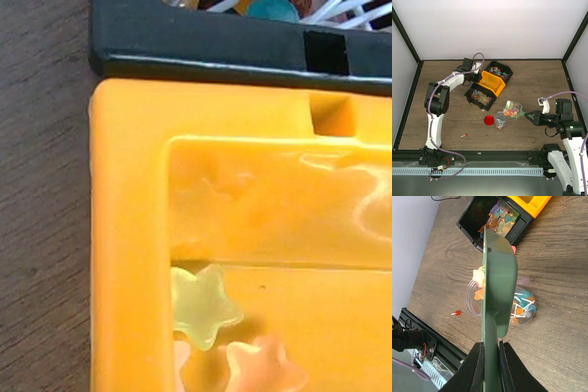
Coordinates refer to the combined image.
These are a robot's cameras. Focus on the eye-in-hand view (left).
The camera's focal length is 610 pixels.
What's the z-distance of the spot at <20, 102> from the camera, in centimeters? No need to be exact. 16
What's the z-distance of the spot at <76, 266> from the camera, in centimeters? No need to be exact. 15
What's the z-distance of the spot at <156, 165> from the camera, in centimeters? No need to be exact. 8
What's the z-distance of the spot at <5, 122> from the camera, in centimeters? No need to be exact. 16
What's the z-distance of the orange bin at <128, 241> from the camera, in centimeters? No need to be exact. 8
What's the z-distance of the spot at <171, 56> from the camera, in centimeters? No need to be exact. 9
